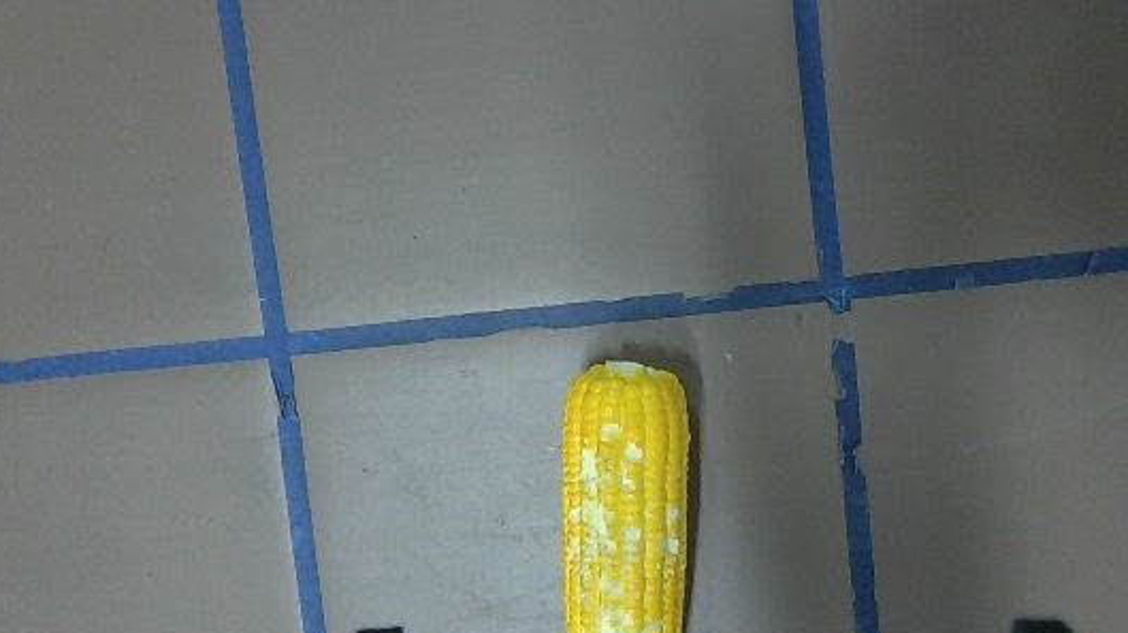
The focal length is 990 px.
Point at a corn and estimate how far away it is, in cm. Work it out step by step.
Position in the image: (625, 433)
Edge pixels: (566, 581), (683, 581)
Apparent size = 683 - 566 = 117 px
Real size ≈ 4.6 cm
Distance = focal length · real size / apparent size = 990 · 4.6 / 117 = 38.9 cm
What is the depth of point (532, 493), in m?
0.427
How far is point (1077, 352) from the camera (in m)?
0.407
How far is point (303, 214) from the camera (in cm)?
42.3
